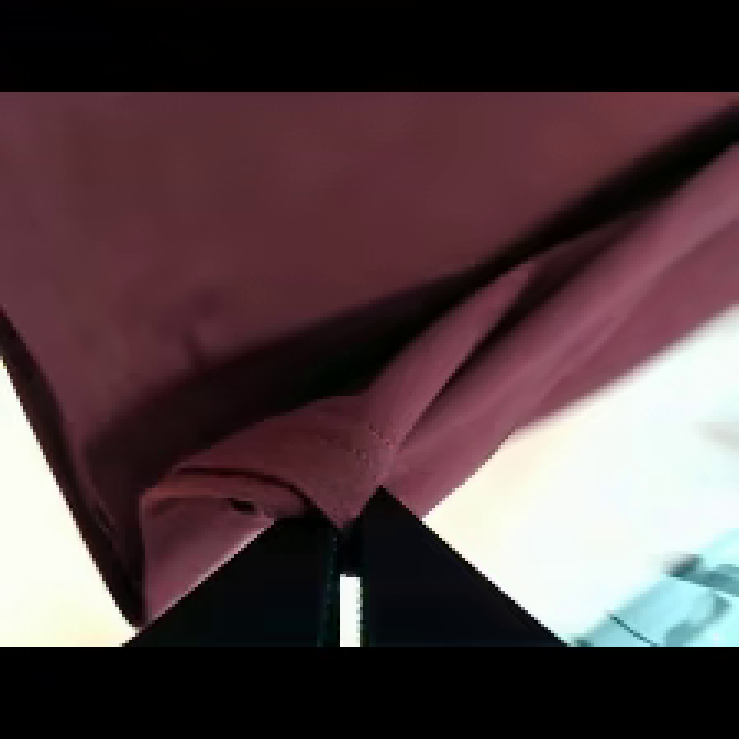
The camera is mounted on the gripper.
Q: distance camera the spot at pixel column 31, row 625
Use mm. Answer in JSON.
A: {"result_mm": 224}
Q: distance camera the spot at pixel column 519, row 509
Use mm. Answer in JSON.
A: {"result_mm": 327}
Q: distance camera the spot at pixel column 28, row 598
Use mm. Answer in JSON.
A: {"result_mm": 221}
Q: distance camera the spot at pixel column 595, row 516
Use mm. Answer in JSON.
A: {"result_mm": 359}
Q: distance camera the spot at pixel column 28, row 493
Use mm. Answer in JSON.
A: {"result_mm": 210}
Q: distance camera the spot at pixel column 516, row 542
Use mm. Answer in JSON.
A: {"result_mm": 335}
